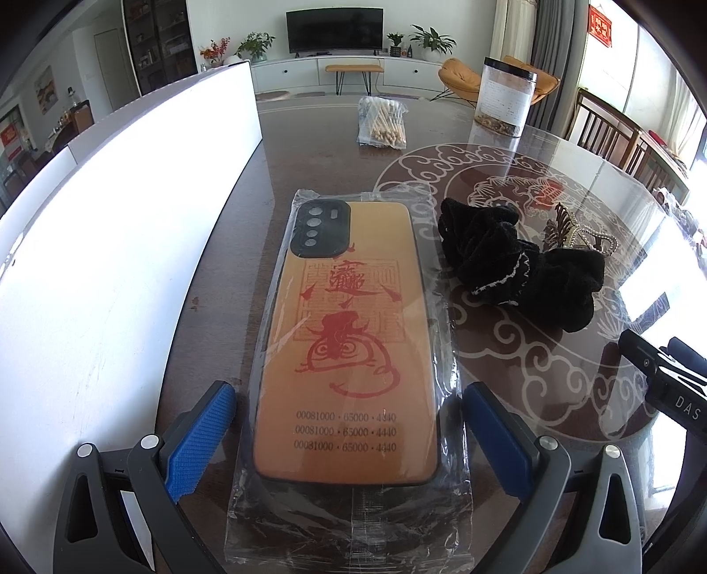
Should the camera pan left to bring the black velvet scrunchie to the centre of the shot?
no
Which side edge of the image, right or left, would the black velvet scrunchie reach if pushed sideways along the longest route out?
left
